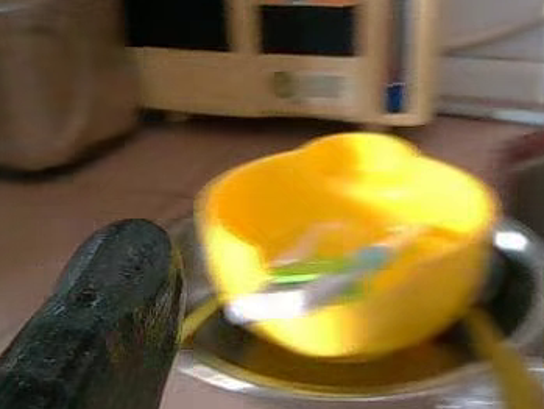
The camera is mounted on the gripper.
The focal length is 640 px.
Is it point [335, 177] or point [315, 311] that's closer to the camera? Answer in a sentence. For point [335, 177] versus point [315, 311], closer to the camera is point [315, 311].
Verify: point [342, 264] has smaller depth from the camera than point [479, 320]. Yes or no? Yes
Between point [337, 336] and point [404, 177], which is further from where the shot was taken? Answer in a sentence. Looking at point [404, 177] and point [337, 336], the one further back is point [404, 177].
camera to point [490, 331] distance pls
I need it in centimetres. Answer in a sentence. Relative to the camera, point [490, 331] sits at a depth of 20.4 centimeters.
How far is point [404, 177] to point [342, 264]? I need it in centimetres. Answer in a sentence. In the real scene, point [404, 177] and point [342, 264] are separated by 11.6 centimeters, point to point.
